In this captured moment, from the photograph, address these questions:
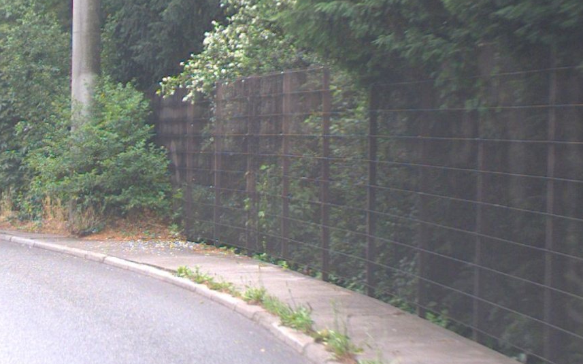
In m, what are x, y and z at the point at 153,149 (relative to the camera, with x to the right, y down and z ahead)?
(-1.74, -0.41, 29.41)

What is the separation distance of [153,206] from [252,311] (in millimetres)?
10439

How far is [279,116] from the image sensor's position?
24.2 meters

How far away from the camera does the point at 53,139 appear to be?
33.9 m

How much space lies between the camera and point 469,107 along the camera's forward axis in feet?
52.9

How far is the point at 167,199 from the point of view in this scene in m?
29.5

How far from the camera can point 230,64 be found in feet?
89.9

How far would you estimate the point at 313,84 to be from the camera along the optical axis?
22.5 m

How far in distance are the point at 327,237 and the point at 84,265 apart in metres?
2.68

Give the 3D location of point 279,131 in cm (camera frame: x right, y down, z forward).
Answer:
(-12, -52, 2408)

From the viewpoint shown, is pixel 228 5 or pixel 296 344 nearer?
pixel 296 344

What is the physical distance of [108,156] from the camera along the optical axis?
29812 millimetres

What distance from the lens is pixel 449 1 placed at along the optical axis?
1525 cm

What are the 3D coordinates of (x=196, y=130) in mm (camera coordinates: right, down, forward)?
(-1190, -642, 29452)

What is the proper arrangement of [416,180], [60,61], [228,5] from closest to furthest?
[416,180]
[228,5]
[60,61]

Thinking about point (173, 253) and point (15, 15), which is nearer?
point (173, 253)

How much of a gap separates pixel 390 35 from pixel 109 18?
15279 mm

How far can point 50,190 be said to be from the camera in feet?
107

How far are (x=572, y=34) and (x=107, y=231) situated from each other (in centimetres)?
1760

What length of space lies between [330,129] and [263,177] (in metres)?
3.78

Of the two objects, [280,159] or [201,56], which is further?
[201,56]

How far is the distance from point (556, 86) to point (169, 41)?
17.7 m

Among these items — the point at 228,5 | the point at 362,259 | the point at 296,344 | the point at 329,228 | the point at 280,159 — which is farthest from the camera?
the point at 228,5
